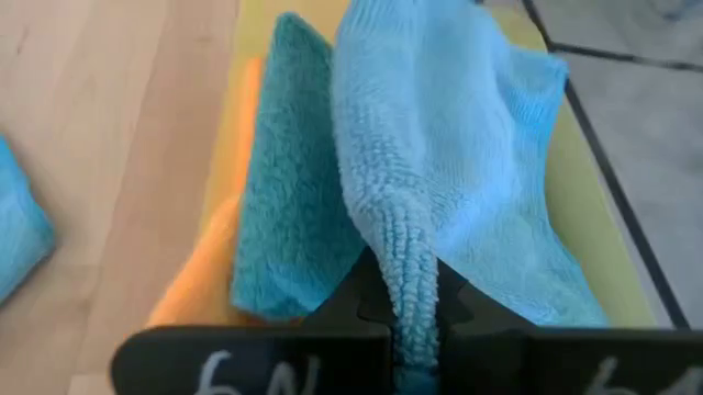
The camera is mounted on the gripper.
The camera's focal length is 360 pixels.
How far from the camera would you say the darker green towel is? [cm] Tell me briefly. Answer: Relative to the camera, the darker green towel sits at a depth of 13.2 cm.
